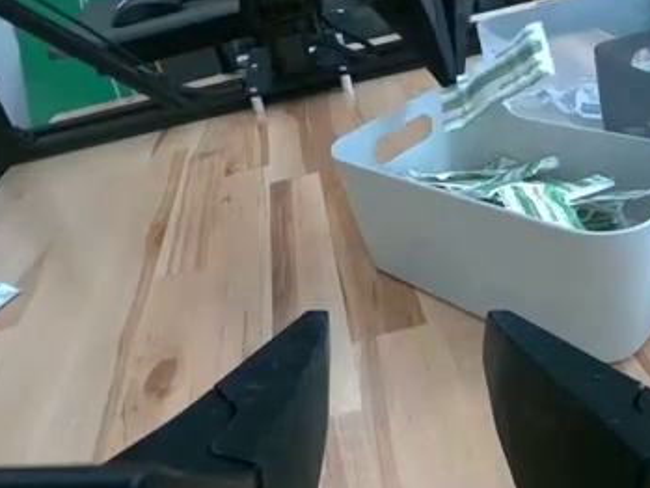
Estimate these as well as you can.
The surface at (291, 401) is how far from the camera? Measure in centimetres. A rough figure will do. 7 centimetres.
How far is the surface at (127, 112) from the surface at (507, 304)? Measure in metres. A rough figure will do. 0.61 metres.
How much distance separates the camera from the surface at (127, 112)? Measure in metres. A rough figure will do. 0.77 metres.
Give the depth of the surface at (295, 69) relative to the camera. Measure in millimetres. 722 millimetres.
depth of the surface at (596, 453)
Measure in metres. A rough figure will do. 0.07 metres.
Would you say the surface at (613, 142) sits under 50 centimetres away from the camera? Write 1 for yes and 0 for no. 1
